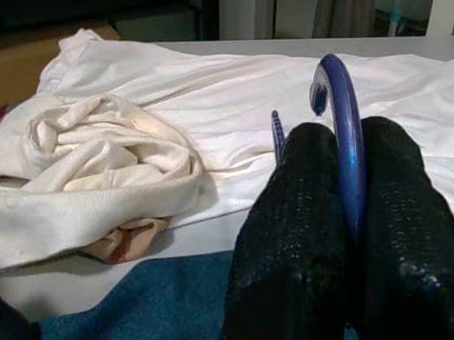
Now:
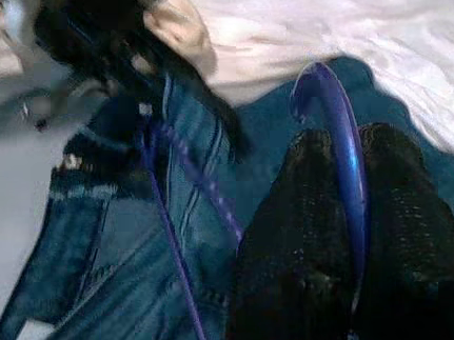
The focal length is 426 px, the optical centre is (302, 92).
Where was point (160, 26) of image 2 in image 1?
[142, 162]
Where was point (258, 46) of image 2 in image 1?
[257, 159]
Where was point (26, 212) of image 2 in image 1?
out of view
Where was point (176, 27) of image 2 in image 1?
[160, 159]
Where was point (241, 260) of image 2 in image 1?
on the gripper
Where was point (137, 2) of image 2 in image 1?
moved
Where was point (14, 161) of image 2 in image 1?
out of view
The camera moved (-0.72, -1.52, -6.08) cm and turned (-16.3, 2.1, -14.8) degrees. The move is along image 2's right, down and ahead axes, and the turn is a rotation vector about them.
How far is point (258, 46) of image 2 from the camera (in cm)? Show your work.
In image 1: (257, 159)
Lens distortion: small
Corrected for the turn = (257, 159) rotated by (16.3, -2.1, 14.8) degrees = (241, 22)
Parallax in y = 22 − 46 = -24 px
Pixels from centre = 22 − 92 = -70 px
Depth = (focal length × move down − pixels from centre × move ahead) / parallax = (426 × (-1.52) − (-70) × (-6.08)) / (-24) = (-647.52 − 425.6) / (-24) = -1073.12 / (-24) = 44.7 cm
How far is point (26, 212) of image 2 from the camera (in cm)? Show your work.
In image 1: out of view, so can't triangulate
Depth ≈ 27.2 cm
